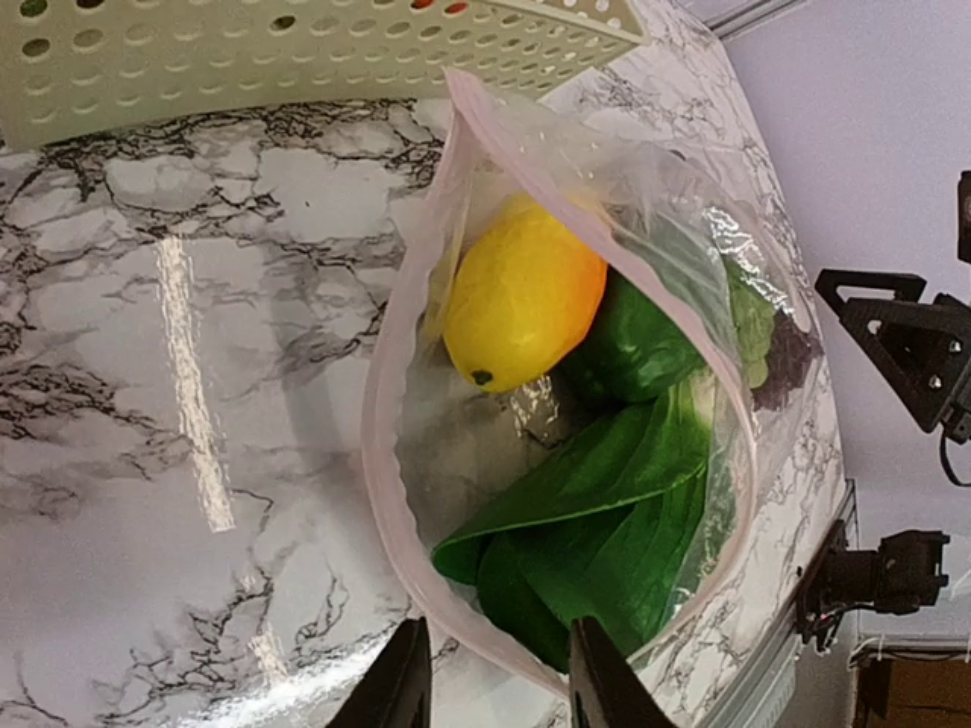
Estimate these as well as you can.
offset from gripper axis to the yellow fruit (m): right 0.010, then up 0.042
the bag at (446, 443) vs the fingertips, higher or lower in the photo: higher
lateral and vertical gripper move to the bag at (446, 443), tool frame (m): left 0.021, then down 0.022
